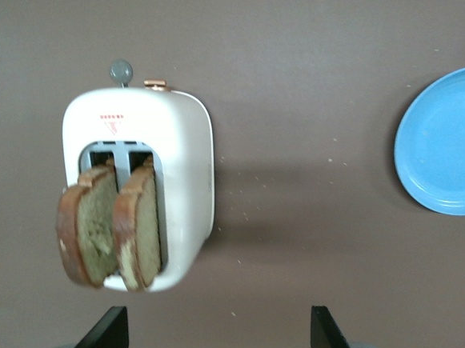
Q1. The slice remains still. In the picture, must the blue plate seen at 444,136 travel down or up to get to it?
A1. down

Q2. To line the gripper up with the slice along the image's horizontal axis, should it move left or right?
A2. left

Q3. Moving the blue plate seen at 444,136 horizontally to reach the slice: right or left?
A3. left

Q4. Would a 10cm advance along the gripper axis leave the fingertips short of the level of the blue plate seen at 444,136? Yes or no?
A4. yes

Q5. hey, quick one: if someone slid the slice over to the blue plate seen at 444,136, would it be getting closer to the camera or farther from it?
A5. farther

